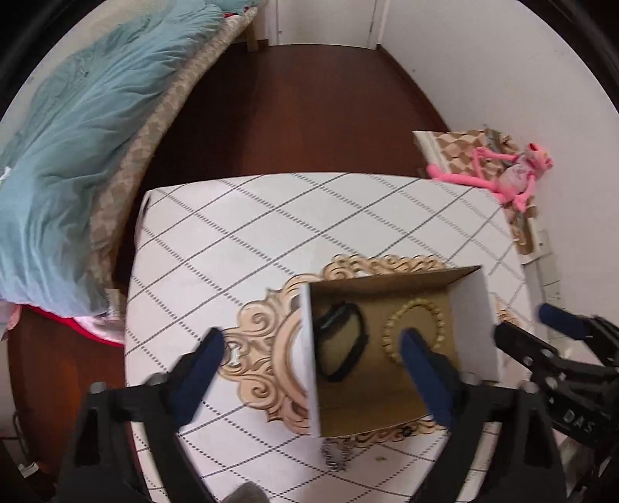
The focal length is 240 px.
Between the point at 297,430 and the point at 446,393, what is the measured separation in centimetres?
19.3

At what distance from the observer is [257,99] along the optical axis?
1042 mm

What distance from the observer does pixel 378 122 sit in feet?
3.318

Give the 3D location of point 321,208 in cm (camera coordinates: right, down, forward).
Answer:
(1.2, -6.7, 28.5)

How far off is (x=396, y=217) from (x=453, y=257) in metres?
0.094

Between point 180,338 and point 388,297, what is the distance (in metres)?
0.234

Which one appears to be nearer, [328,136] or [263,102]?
[328,136]

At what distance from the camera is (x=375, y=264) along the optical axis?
0.263 metres

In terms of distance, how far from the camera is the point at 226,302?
0.242 m

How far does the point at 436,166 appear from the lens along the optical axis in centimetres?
60.5

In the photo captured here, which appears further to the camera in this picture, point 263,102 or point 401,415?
point 263,102

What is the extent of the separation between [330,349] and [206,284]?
151mm

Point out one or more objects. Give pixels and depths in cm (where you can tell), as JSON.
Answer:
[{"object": "blue quilt", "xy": [77, 147]}, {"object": "open cardboard box", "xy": [478, 321], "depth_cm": 19.6}, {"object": "black bracelet", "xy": [342, 343]}, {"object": "table", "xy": [252, 240], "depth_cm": 26.8}, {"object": "gold beaded bracelet", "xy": [412, 325]}, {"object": "thin silver chain", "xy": [336, 457]}]

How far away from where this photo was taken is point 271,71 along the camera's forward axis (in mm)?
1179

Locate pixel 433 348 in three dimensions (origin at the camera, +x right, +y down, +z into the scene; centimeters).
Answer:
(13.5, 9.4, 22.5)

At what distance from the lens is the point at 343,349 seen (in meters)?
0.229

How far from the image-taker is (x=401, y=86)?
1192 mm

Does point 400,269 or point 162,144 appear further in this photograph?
point 162,144
